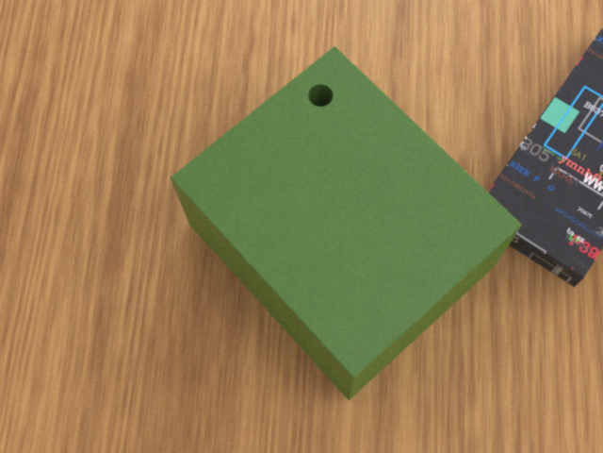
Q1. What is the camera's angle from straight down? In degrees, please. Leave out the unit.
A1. 20

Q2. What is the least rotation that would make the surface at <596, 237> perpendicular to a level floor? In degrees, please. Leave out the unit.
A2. 90

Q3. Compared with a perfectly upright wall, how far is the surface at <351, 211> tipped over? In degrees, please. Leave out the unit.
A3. 90

